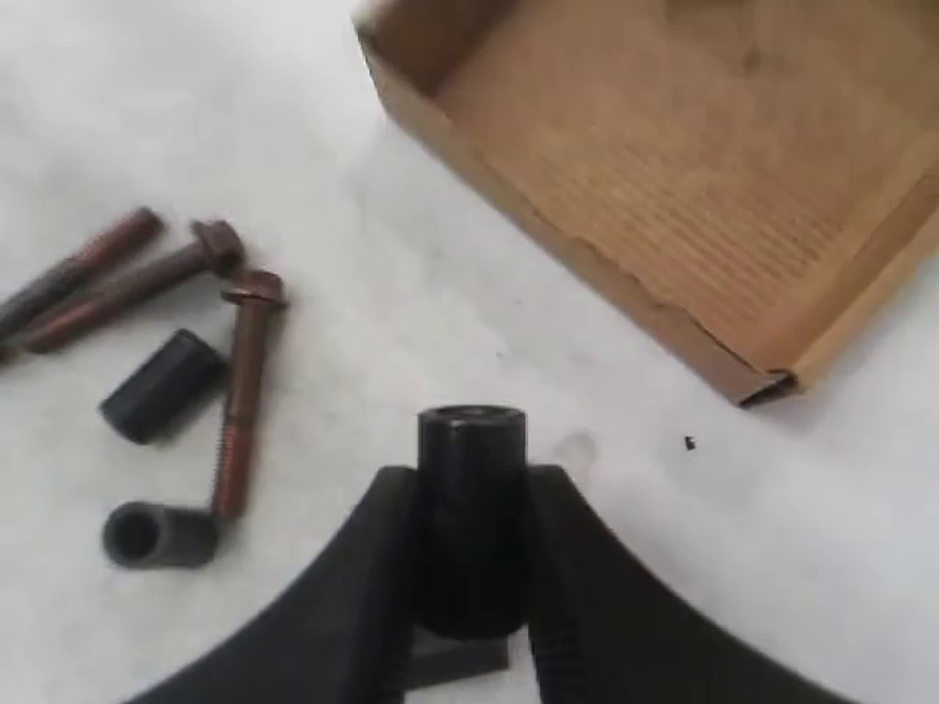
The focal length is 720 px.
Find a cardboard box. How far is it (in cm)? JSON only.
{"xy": [725, 160], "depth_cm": 23.4}
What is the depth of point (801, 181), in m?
0.230
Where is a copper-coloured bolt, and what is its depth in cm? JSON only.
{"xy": [141, 226], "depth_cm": 23.7}
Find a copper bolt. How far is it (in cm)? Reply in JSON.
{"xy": [256, 292], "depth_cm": 22.2}
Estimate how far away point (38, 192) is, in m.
0.248
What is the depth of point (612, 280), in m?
0.208
